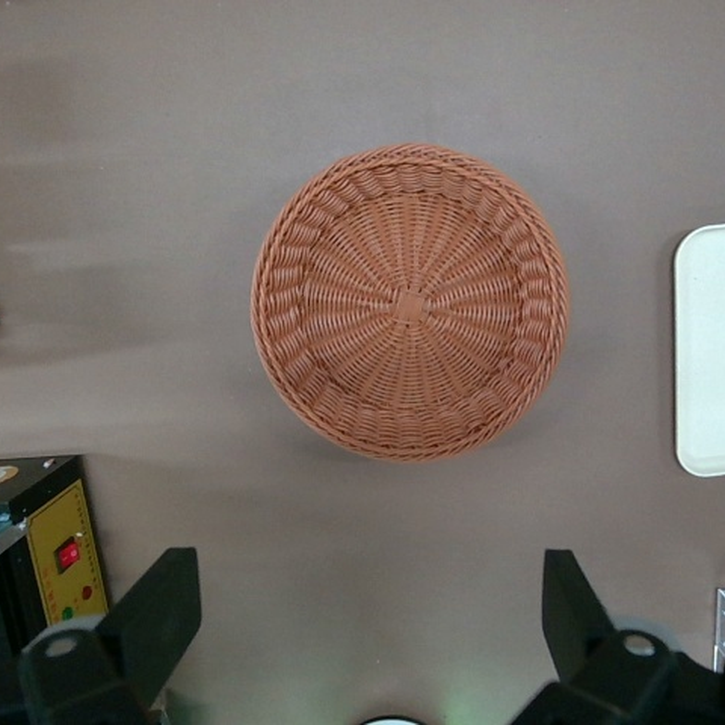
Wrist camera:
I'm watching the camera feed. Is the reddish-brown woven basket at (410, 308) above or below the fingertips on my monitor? above
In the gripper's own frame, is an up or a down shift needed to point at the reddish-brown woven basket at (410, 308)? up
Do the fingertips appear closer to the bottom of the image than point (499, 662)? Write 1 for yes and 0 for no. 0
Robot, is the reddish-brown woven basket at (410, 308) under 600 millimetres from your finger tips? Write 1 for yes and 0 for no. 1
